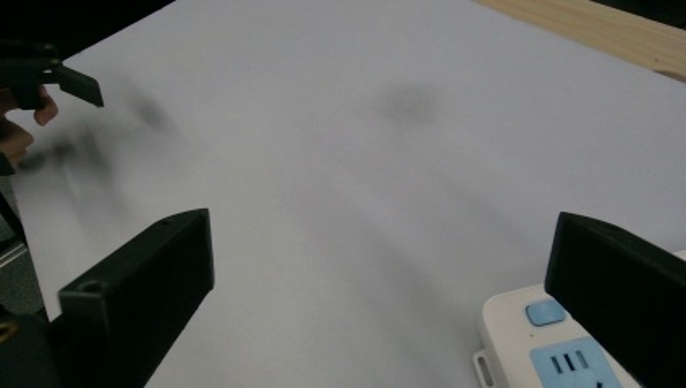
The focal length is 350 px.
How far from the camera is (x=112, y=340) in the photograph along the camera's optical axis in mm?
58

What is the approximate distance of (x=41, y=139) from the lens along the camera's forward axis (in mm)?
401

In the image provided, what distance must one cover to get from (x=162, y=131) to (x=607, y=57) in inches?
17.09

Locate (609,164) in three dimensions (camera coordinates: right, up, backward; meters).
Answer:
(0.197, 0.022, -0.258)

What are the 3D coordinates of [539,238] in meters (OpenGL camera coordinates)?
(0.134, -0.031, -0.239)

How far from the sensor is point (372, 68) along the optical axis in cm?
36.1

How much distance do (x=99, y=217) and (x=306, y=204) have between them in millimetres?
200

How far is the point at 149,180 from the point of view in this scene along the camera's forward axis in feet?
1.106

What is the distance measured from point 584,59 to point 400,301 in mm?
276

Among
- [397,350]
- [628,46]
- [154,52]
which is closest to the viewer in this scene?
[397,350]

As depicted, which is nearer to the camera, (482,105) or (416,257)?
(416,257)

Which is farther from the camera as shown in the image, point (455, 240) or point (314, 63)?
point (314, 63)

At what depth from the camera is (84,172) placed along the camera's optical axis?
0.360m

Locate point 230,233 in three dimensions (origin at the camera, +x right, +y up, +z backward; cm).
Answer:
(-9.2, -3.3, -28.9)

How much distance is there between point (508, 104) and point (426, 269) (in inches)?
6.59

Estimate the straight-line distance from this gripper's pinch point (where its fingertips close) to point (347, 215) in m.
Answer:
0.165

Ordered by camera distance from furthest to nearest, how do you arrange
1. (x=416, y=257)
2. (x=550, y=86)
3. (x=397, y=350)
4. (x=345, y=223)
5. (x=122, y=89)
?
(x=122, y=89), (x=550, y=86), (x=345, y=223), (x=416, y=257), (x=397, y=350)

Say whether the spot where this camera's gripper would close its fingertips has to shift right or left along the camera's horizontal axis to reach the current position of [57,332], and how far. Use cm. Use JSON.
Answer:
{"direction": "left", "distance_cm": 5.5}

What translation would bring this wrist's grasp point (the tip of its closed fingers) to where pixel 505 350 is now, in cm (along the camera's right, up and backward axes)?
(7.7, -7.6, -7.2)

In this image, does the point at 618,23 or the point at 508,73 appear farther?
the point at 618,23

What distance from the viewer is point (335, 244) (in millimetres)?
266

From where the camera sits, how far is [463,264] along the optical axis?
0.240 meters

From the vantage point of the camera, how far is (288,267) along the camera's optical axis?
0.263 meters

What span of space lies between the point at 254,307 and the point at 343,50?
281 millimetres

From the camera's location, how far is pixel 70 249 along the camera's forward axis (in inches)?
12.20

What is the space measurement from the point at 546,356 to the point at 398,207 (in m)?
0.133

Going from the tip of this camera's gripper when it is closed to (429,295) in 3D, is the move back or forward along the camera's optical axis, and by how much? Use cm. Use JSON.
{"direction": "forward", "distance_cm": 12.1}
